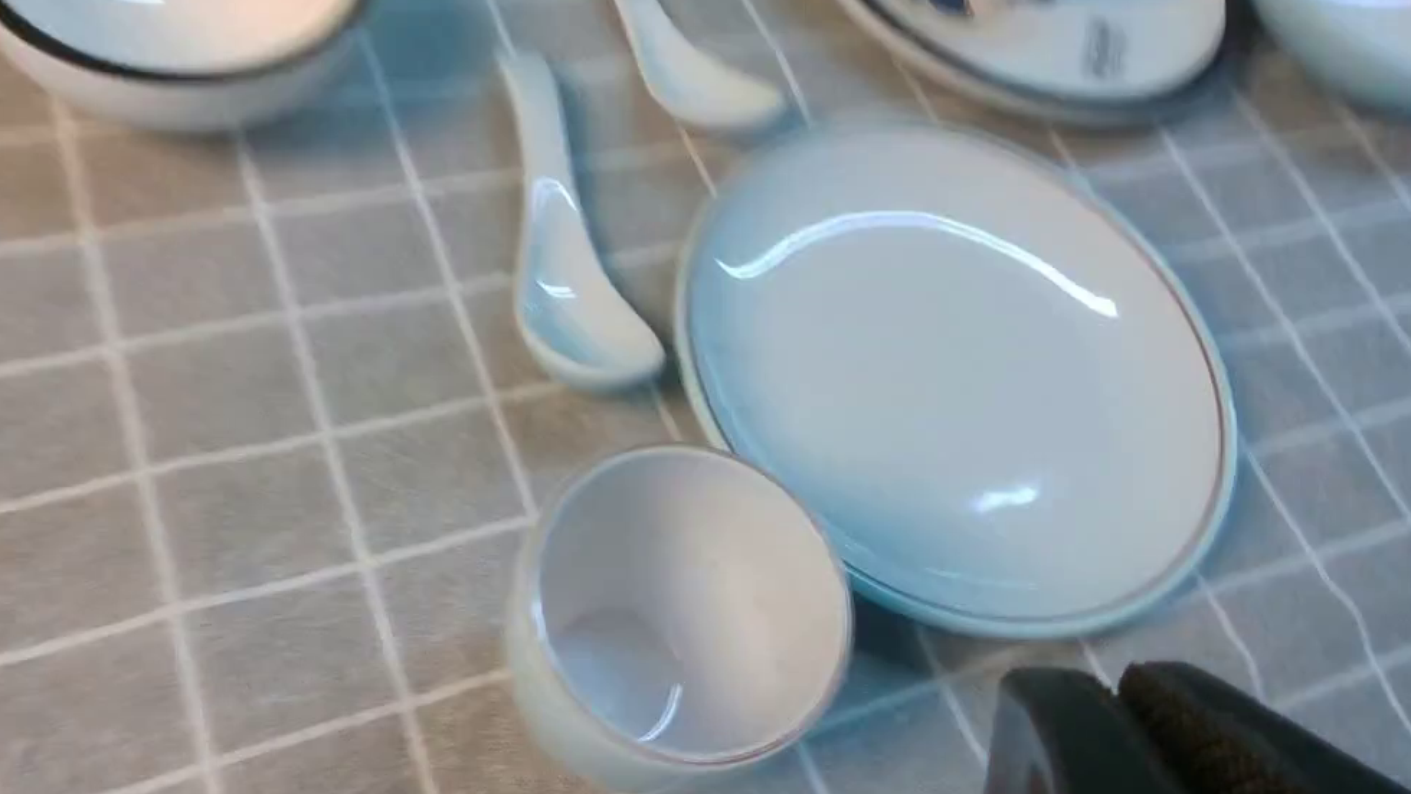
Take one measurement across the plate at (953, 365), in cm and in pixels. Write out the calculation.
Real size: about 18.1 cm
Edges: (749, 163), (1174, 589)
Apparent size = sqrt((1174 - 749)^2 + (589 - 163)^2) = 602 px
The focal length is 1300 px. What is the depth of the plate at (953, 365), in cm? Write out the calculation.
Depth = focal length * real size / apparent size = 1300 * 18.1 / 602 = 39.1 cm
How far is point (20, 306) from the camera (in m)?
0.353
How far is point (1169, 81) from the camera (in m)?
0.492
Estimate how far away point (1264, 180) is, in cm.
49.6
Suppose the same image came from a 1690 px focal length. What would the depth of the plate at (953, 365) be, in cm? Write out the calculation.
Depth = focal length * real size / apparent size = 1690 * 18.1 / 602 = 50.8 cm
